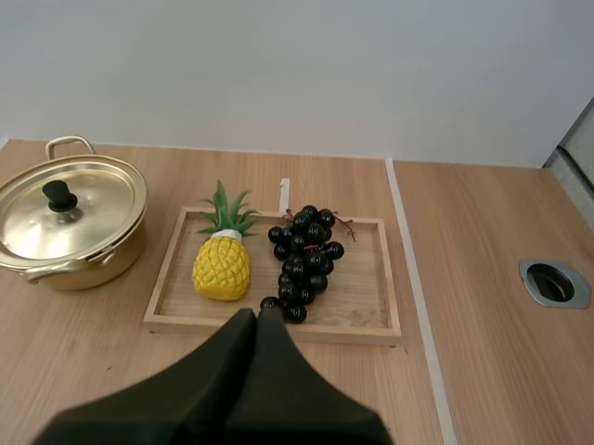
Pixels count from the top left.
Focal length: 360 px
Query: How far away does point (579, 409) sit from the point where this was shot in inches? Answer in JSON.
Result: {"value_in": 13.7}
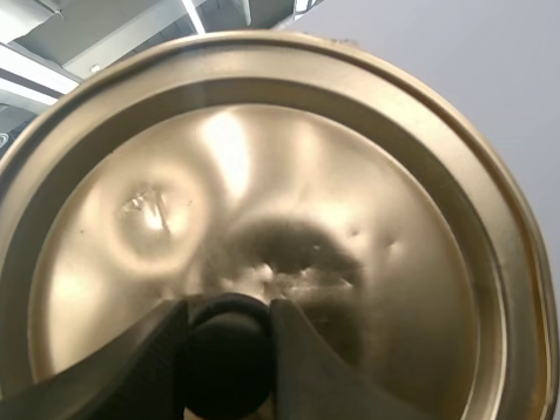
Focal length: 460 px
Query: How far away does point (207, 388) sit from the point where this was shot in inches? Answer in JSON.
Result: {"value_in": 4.5}
